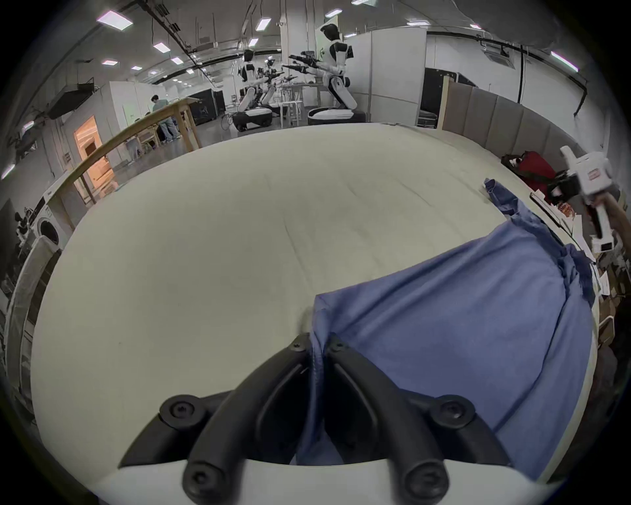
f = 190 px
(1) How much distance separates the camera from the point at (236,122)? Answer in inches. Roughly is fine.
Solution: About 98 inches.
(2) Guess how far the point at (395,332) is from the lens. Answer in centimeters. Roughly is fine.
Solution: About 14 centimeters.
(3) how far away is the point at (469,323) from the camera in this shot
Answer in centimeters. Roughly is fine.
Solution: About 13 centimeters.
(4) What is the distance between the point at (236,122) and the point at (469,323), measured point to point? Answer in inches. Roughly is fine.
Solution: About 143 inches.
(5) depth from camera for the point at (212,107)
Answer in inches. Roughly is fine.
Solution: About 188 inches.
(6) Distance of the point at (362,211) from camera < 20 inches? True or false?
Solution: True.
